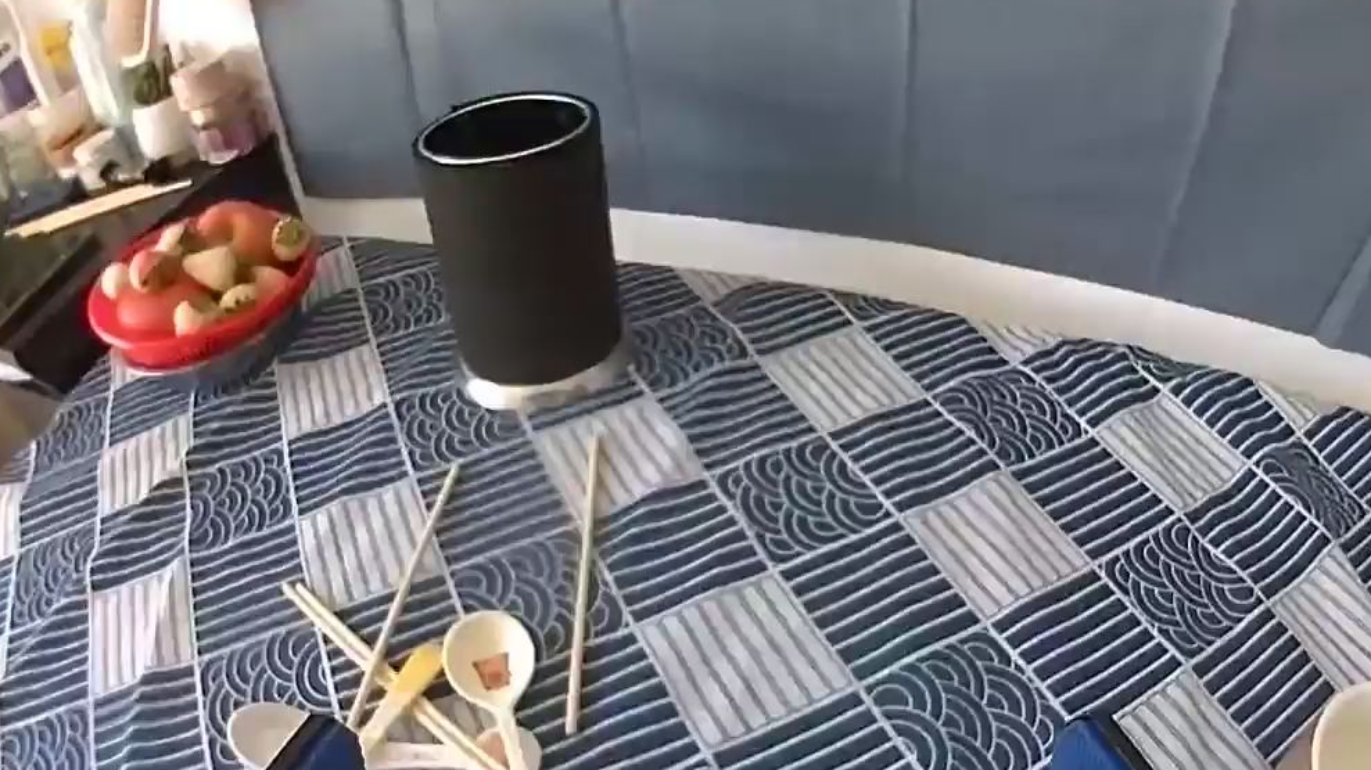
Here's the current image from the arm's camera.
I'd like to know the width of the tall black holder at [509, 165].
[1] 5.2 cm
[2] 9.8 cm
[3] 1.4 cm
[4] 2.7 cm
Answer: 2
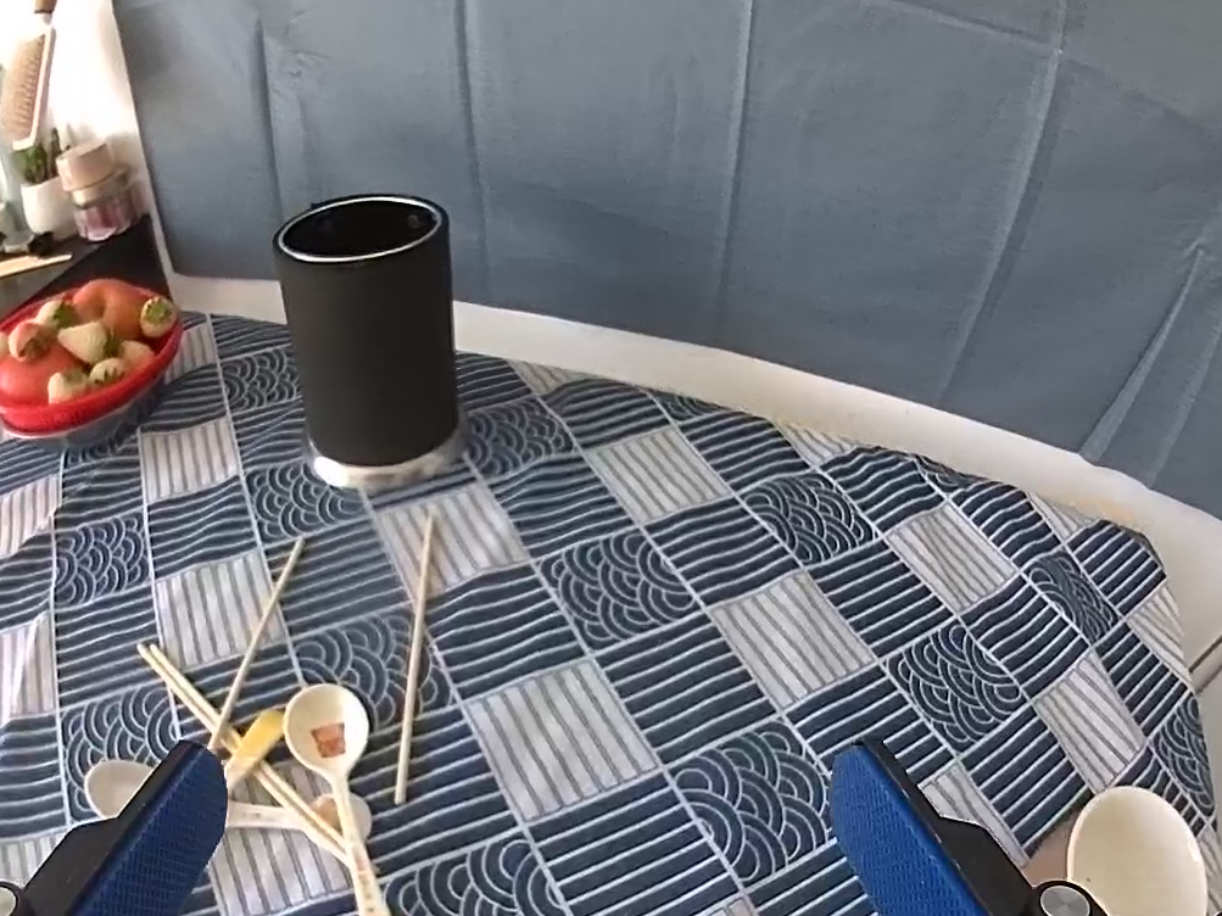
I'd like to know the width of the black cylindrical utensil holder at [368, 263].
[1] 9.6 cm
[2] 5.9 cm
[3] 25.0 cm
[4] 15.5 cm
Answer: 1
